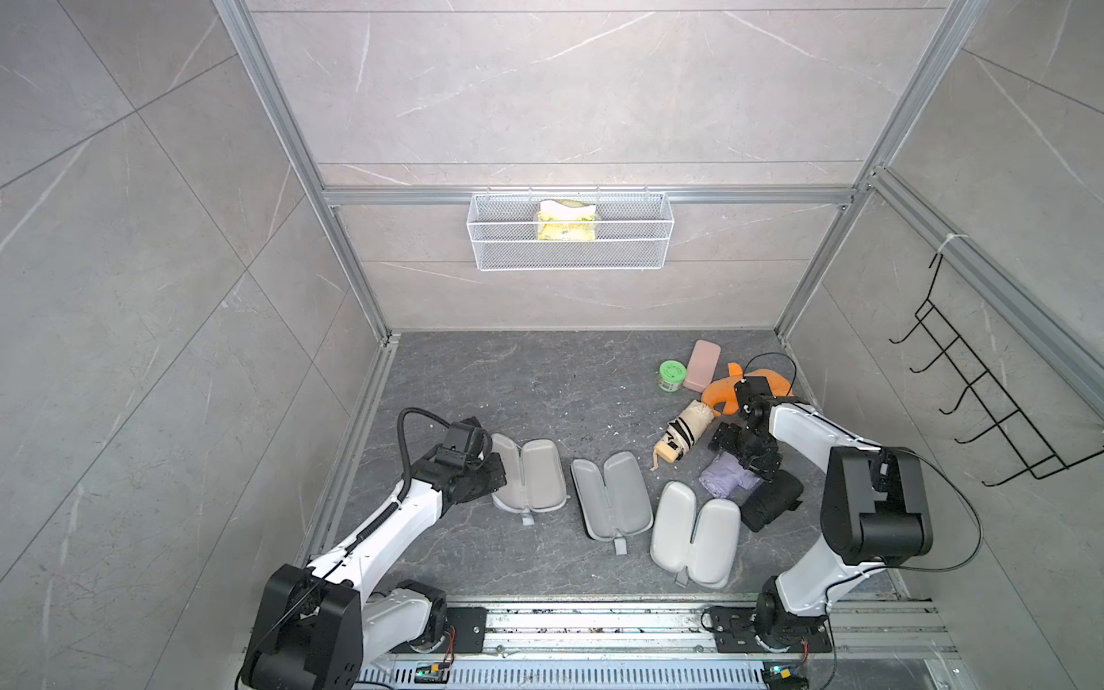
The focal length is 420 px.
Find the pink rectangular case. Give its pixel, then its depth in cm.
(704, 359), 113.1 cm
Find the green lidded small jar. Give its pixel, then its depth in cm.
(672, 373), 107.2 cm
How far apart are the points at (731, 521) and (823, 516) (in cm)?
36.9
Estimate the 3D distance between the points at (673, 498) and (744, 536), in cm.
15.8
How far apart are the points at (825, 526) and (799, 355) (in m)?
0.83
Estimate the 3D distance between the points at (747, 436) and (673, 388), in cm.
30.8
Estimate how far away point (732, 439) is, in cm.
86.9
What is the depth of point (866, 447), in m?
0.52
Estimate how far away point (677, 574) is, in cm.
81.3
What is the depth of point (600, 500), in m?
0.90
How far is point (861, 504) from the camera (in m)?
0.48
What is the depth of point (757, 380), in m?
0.80
